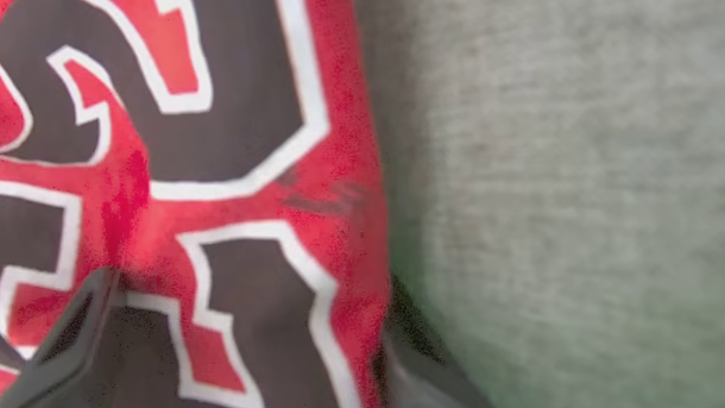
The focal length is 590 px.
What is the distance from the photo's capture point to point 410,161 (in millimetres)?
88

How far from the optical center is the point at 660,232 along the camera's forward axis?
0.226 feet

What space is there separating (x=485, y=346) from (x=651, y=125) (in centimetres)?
3.6

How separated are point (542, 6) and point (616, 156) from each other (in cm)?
1.9

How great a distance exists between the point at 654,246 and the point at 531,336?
19 millimetres

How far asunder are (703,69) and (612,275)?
2.3 centimetres

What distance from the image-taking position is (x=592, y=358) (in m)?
0.077

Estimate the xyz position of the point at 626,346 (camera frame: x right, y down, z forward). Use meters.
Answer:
(0.030, 0.017, 0.074)

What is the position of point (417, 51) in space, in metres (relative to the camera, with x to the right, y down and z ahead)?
(0.007, -0.021, 0.085)

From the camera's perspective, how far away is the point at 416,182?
8.8cm

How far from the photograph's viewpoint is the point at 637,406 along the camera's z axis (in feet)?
0.242

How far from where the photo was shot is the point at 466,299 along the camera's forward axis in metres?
0.087

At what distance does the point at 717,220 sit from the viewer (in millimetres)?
65

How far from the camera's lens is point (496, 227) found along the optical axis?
0.082 m

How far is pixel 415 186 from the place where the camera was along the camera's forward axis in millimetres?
88

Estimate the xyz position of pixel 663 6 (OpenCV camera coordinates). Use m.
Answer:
(0.029, -0.019, 0.065)

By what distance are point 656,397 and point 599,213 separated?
2.2cm
